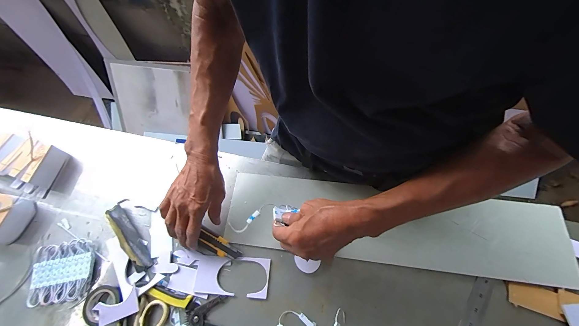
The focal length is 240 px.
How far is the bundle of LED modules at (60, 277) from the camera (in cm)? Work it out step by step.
Endpoints: (31, 274), (93, 274)
Actual size: about 11.0 cm
Apparent size = 93 - 31 = 62 px
Distance from the camera = focal length * actual size / apparent size = 240 * 11.0 / 62 = 42.6 cm
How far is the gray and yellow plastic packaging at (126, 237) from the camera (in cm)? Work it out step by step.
Endpoints: (110, 209), (148, 268)
Actual size: about 13.0 cm
Apparent size = sqrt((148 - 110)^2 + (268 - 209)^2) = 70 px
Distance from the camera = focal length * actual size / apparent size = 240 * 13.0 / 70 = 44.6 cm
